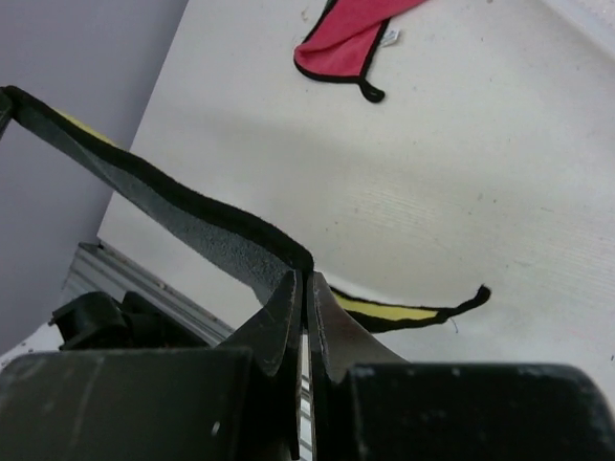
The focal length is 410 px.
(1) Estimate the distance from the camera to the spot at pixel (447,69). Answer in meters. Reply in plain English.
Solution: 0.476 meters from the camera.
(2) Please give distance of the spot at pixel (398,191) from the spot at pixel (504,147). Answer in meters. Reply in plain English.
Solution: The distance is about 0.121 meters.
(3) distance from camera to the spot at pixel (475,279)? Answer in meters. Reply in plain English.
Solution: I'd say 0.419 meters.
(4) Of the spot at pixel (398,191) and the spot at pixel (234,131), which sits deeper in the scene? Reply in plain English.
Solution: It would be the spot at pixel (234,131).
